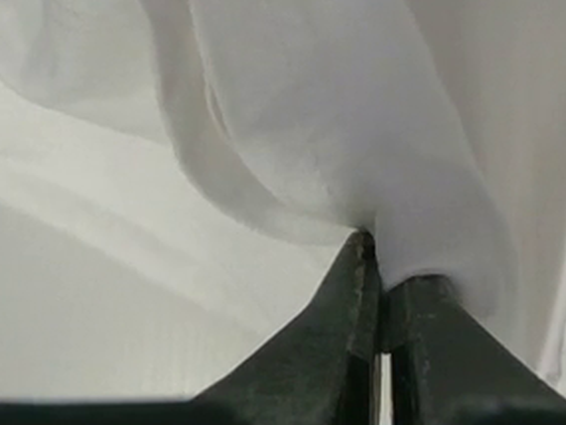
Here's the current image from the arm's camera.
(1) What is the depth value of point (320, 191) (cm)?
Solution: 14.2 cm, roughly.
(2) Tell me the distance from the viewpoint to point (396, 229). Measure in cm.
Solution: I'd say 13.4 cm.
(3) Determine whether point (557, 46) or point (108, 360) is closer to the camera.
Solution: Point (557, 46), it seems.
(4) What's the 3D distance point (557, 46) to point (487, 360) (cm)?
Solution: Around 17.1 cm, point to point.
